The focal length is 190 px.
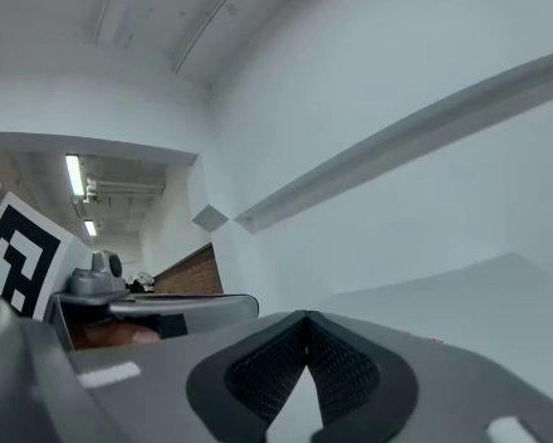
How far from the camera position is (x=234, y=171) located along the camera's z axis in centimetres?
157.2

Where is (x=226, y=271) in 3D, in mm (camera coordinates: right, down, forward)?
(-438, 428, 1631)

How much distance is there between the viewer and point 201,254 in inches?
95.57

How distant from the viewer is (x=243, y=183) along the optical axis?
1.490 m

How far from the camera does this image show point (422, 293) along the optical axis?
23.37 inches

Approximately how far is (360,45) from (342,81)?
25.2 centimetres

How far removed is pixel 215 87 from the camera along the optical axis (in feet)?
6.125

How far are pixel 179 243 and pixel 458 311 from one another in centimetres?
306.9

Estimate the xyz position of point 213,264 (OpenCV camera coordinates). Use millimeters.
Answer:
(-763, 511, 2232)

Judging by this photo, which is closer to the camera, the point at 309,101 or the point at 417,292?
the point at 417,292

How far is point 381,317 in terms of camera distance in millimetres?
574

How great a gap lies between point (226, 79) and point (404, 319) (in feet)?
7.780

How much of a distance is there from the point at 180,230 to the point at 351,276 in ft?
8.036

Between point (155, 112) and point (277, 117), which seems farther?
point (155, 112)

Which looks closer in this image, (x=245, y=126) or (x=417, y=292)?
(x=417, y=292)

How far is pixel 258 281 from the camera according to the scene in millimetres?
1524

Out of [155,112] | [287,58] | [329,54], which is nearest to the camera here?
[329,54]

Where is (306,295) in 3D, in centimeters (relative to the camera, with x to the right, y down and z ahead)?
(20.1, 53.3, 129.9)

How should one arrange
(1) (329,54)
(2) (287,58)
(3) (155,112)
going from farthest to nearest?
(3) (155,112)
(2) (287,58)
(1) (329,54)

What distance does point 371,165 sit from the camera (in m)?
0.939

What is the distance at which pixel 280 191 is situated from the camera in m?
1.276

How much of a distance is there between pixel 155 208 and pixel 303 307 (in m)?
3.681

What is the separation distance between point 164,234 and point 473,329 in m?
3.910
